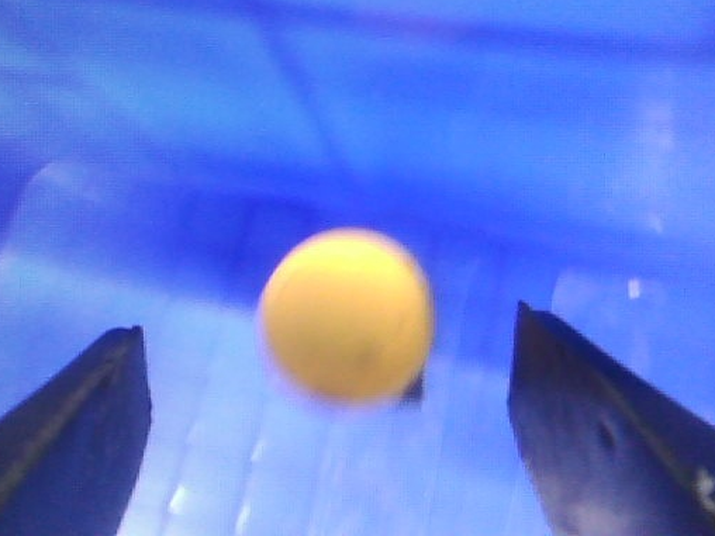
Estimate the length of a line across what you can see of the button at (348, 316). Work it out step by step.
Physical size ~ 3.6 cm
Opposite edges: (259, 316), (434, 316)
Apparent size = 434 - 259 = 175 px
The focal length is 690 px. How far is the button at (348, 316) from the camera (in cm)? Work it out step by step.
Distance = focal length * physical size / apparent size = 690 * 3.6 / 175 = 14.2 cm
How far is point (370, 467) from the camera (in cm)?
19.5
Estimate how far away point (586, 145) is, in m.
0.140
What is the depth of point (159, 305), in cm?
22.3
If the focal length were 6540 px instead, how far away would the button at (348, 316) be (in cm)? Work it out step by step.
Distance = focal length * physical size / apparent size = 6540 * 3.6 / 175 = 134.5 cm
